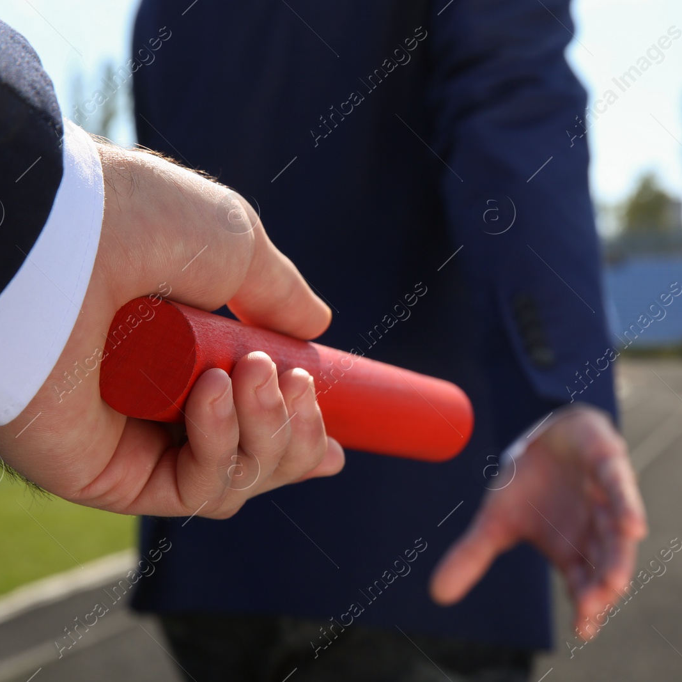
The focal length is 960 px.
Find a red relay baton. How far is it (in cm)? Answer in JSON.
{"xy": [340, 379], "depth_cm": 35.0}
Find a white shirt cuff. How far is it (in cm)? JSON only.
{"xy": [28, 306], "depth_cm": 28.6}
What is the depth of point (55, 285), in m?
0.287
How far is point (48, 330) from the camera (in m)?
0.287
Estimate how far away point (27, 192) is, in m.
0.279
